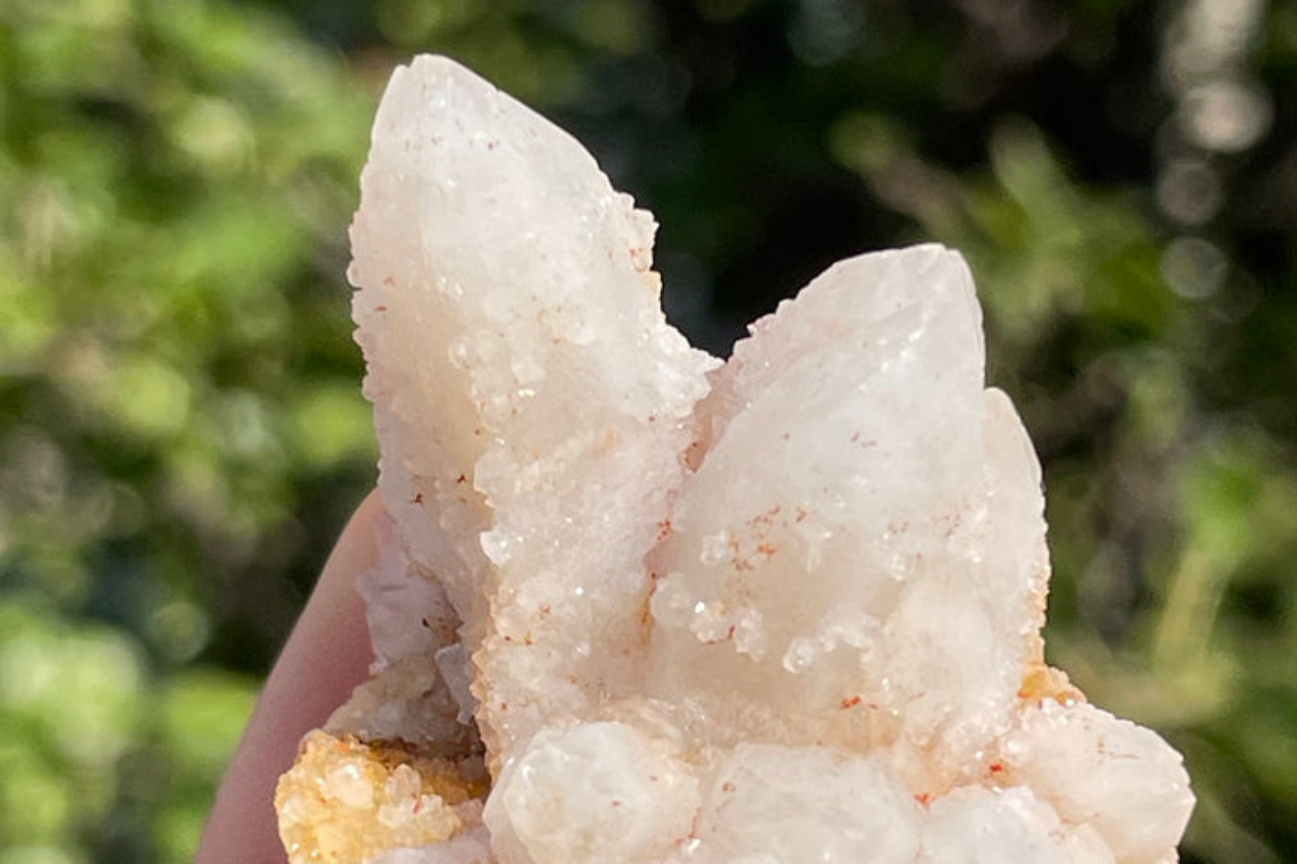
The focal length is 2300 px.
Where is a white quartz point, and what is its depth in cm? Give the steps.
Pixel: (518, 382)
Edges: (463, 68), (573, 712)
Span in the image = √((573 - 463)² + (712 - 68)²) = 653 px
True span ≈ 2.8 cm
Distance = focal length · true span / span in the image = 2300 · 2.8 / 653 = 9.9 cm
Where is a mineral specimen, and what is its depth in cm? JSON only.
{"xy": [709, 681], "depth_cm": 9.8}
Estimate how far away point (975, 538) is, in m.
0.098
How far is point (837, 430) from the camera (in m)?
0.093
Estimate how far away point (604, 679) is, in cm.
10.0
